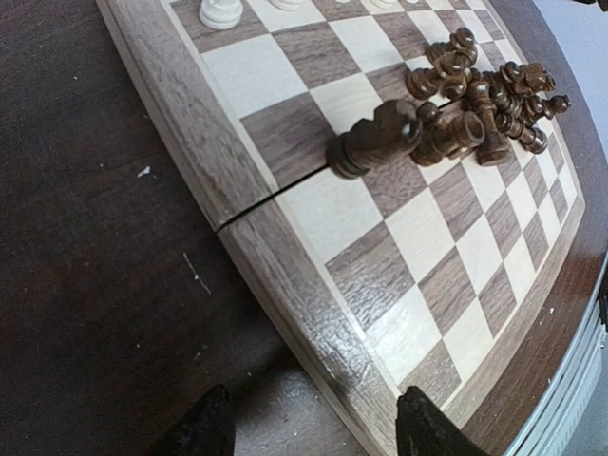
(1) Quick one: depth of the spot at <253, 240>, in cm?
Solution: approx. 9.8 cm
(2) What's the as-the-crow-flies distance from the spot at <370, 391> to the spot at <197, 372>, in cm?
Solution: approx. 6.7 cm
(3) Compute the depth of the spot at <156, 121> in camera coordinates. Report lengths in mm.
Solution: approx. 104 mm
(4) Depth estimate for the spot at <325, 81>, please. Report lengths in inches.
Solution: approx. 4.6 in
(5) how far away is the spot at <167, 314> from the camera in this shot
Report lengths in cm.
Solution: approx. 10.8 cm
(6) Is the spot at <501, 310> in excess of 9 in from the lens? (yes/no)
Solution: no
